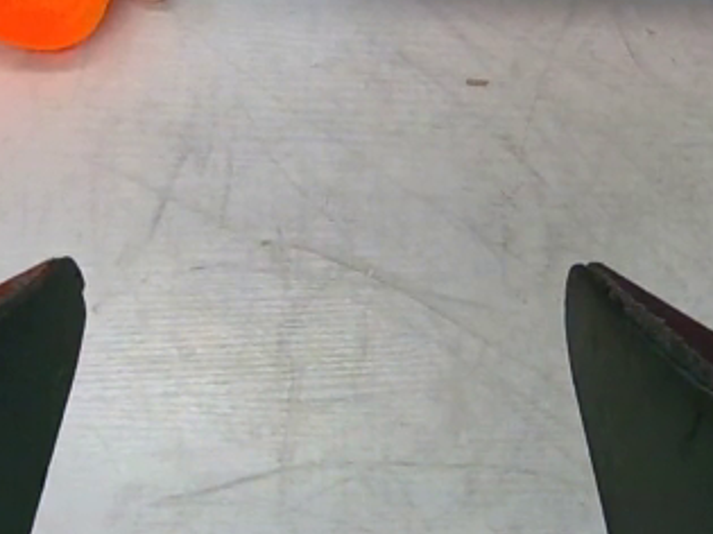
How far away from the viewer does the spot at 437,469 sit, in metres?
around 0.367 m
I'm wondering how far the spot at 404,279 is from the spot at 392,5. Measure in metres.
around 0.132 m
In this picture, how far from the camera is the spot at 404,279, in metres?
around 0.383 m
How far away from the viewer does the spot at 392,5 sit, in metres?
around 0.412 m
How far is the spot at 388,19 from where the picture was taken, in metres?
around 0.410 m
